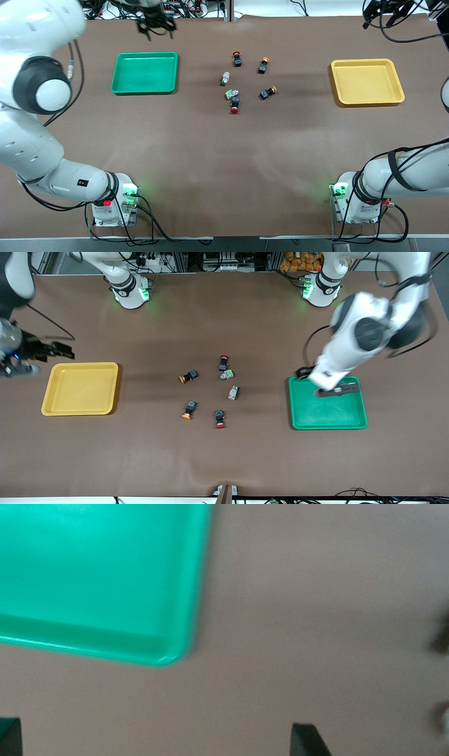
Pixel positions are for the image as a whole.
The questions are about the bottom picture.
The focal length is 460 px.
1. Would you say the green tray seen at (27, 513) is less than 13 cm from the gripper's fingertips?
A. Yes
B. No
B
